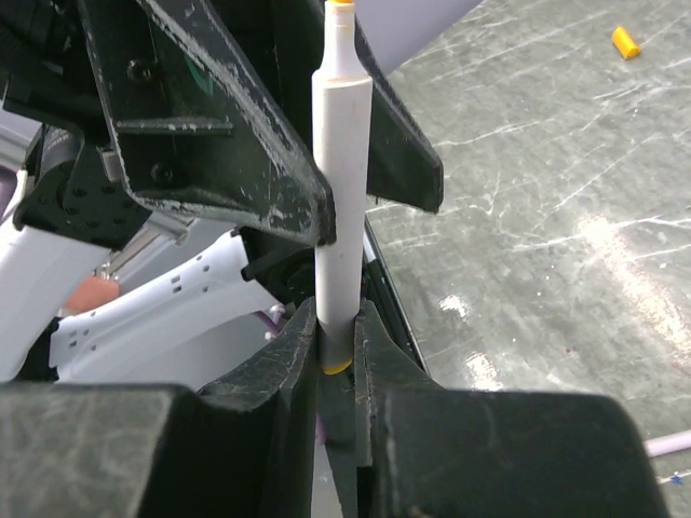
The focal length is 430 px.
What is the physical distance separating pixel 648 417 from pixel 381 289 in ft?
0.794

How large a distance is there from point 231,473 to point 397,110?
3.60 inches

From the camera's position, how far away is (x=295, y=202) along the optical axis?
0.094 m

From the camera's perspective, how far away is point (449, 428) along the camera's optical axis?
0.032 meters

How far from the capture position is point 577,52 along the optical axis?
16.41 inches

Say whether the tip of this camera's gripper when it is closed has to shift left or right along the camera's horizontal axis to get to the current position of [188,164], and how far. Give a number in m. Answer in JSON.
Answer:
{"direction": "left", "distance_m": 0.046}

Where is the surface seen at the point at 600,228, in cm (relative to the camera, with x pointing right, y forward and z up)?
(20.5, 34.9, 2.4)

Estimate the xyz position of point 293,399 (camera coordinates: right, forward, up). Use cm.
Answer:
(-1.1, 7.9, -2.7)

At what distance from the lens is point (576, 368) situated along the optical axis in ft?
1.062

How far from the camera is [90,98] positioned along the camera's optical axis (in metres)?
0.196

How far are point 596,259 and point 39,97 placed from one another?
379 millimetres

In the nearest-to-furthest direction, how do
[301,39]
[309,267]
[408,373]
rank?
[408,373] < [301,39] < [309,267]

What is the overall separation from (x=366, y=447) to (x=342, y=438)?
0.383m

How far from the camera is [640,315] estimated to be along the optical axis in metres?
0.313

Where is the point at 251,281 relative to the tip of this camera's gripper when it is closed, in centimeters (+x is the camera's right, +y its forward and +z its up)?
(-7.7, 19.0, -0.1)

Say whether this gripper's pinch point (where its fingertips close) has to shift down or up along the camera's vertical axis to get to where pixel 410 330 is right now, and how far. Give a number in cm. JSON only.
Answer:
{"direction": "down", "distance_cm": 5.3}

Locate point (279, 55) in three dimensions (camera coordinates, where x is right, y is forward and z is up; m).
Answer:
(-0.026, 0.146, 0.070)

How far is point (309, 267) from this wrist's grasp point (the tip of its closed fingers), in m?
0.193

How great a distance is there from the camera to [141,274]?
71.1 centimetres

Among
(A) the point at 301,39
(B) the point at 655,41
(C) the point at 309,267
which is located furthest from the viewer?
(B) the point at 655,41

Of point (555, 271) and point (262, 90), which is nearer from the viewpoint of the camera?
point (262, 90)

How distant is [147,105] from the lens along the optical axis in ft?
0.410

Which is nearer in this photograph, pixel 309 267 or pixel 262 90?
pixel 262 90

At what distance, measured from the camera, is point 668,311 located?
304mm

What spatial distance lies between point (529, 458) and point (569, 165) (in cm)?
40.8

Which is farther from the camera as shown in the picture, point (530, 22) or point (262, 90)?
point (530, 22)

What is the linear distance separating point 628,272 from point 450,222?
16.1cm
